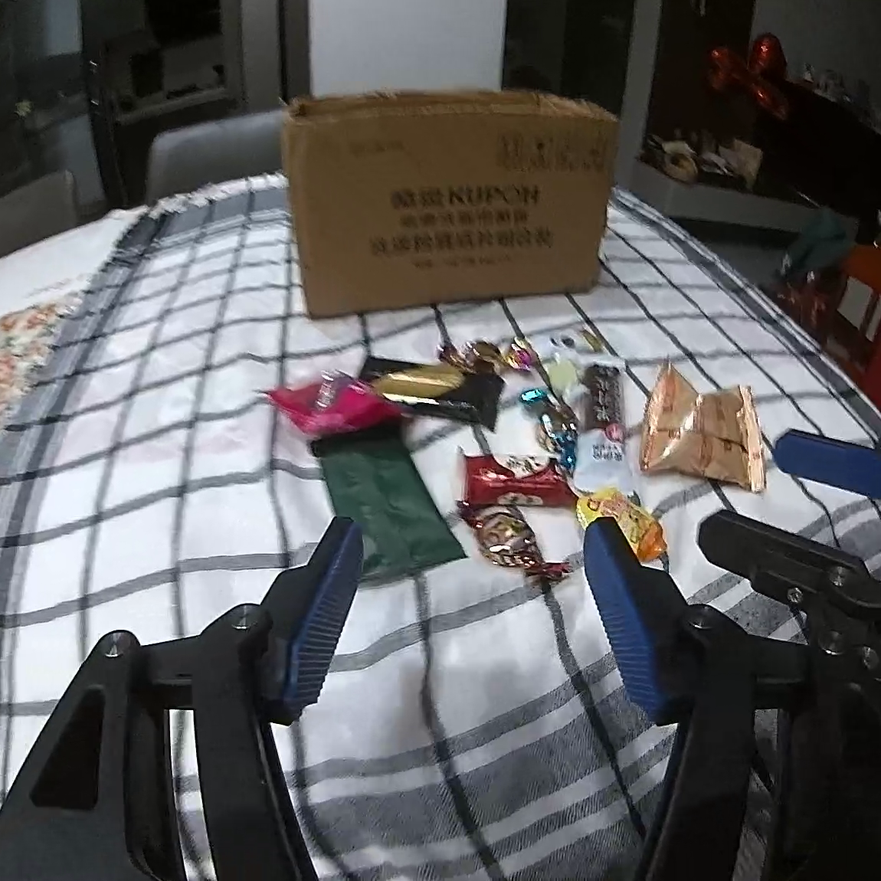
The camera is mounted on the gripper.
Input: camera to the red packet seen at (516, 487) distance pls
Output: 8.6 inches
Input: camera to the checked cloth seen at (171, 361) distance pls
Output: 11.8 inches
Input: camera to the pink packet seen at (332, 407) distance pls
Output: 9.0 inches
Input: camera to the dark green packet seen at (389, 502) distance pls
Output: 8.5 inches
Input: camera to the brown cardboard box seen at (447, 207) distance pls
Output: 11.7 inches
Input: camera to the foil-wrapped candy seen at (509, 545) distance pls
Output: 8.1 inches
